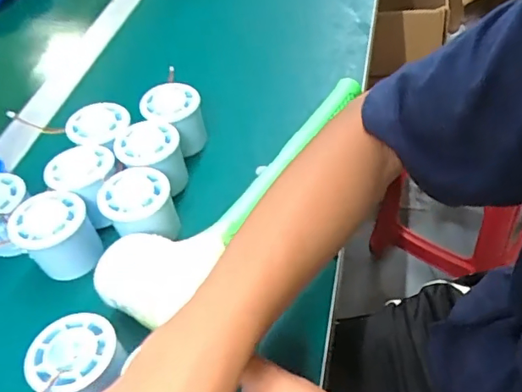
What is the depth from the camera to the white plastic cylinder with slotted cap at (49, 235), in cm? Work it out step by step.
Edge pixels: (24, 201), (95, 267)
Actual size across the line of sight: about 8.2 cm
Size in pixels = sqrt((95 - 24)^2 + (267 - 201)^2) = 97 px
Focal length: about 500 px
Distance from the camera = focal length * actual size / size in pixels = 500 * 8.2 / 97 = 42.3 cm
